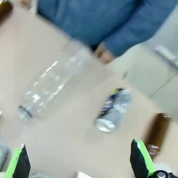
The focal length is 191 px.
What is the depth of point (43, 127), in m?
0.454
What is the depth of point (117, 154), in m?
0.477
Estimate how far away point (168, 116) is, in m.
0.501
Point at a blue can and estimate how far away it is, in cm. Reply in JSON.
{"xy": [113, 110], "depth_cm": 45.9}
